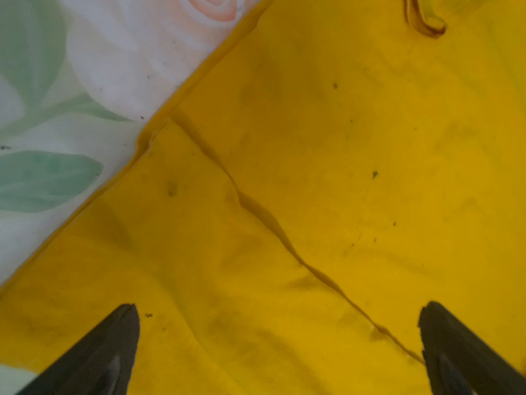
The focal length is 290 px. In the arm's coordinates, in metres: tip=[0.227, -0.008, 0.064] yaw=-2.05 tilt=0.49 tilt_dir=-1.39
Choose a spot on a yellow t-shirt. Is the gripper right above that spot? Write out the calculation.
Yellow t-shirt: at (358, 174)
Where the gripper would land: (237, 253)
Gap right in the picture: about 0.072 m
Gap up in the picture: about 0.028 m
Picture right, in the arm's axes = (cos(yaw), sin(yaw)) = (cos(-2.05), sin(-2.05)) = (-0.461, -0.887)
Picture up, in the arm's axes = (-sin(yaw), cos(yaw)) = (0.887, -0.461)
Move = gap right * picture right + gap up * picture up = 0.072 * (-0.461, -0.887) + 0.028 * (0.887, -0.461) = (-0.008, -0.077) m
New position = tip + move = (0.227, -0.008) + (-0.008, -0.077) = (0.219, -0.085) m
Distance to move = sqrt((-0.008)^2 + (-0.077)^2) = 0.077 m
Lined up (within 0.02 m)? 0.077 >= 0.02, so no
